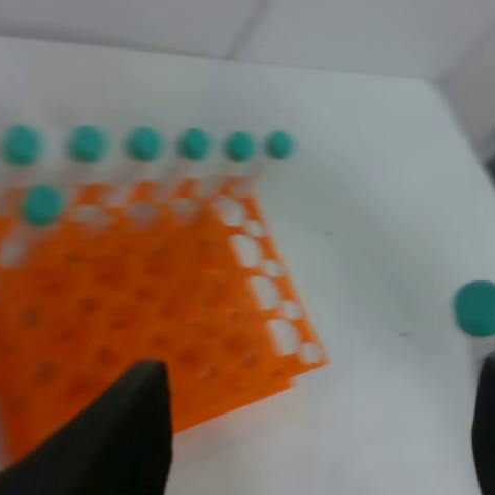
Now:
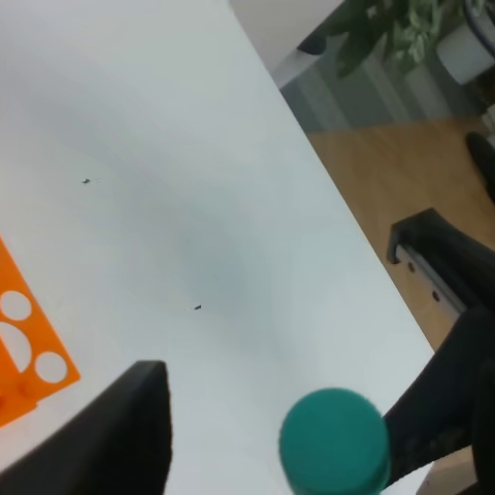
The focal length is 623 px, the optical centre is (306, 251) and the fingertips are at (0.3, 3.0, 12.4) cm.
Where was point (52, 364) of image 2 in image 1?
[312, 351]
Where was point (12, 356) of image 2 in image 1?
[282, 347]
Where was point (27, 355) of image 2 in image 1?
[297, 342]
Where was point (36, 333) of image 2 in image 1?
[303, 329]
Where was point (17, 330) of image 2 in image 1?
[291, 326]
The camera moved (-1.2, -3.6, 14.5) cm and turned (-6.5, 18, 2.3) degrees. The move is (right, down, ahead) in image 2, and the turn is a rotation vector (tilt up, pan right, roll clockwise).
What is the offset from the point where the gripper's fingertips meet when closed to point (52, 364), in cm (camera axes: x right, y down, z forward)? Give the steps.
Match in image 1: (312, 351)
Lens distortion: small
Without the rotation = (312, 351) rotated by (6.5, -18, -2.3) degrees = (114, 286)
Disparity in y = 286 - 364 = -78 px
Pixels from centre = 286 - 251 = 35 px
Depth = (focal length · move down - pixels from centre · move ahead) / disparity = (623 · (-3.6) - 35 · 14.5) / (-78) = (-2242.8 - 507.5) / (-78) = -2750.3 / (-78) = 35.3 cm
Right of the camera ≈ -14.2 cm
Down from the camera ≈ 6.3 cm
From the fingertips = (right, down, depth) - fingertips = (-14.2, 6.3, 35.3) - (0.3, 3.0, 12.4) = (-14.5, 3.3, 22.9) cm
Between the fingers? no
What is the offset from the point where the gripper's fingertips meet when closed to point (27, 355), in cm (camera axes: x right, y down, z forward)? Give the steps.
Match in image 1: (297, 342)
Lens distortion: small
Without the rotation = (297, 342) rotated by (6.5, -18, -2.3) degrees = (97, 278)
Disparity in y = 278 - 355 = -77 px
Pixels from centre = 278 - 251 = 27 px
Depth = (focal length · move down - pixels from centre · move ahead) / disparity = (623 · (-3.6) - 27 · 14.5) / (-77) = (-2242.8 - 391.5) / (-77) = -2634.3 / (-77) = 34.2 cm
Right of the camera ≈ -15.1 cm
Down from the camera ≈ 5.6 cm
From the fingertips = (right, down, depth) - fingertips = (-15.1, 5.6, 34.2) - (0.3, 3.0, 12.4) = (-15.4, 2.6, 21.8) cm
Between the fingers? no
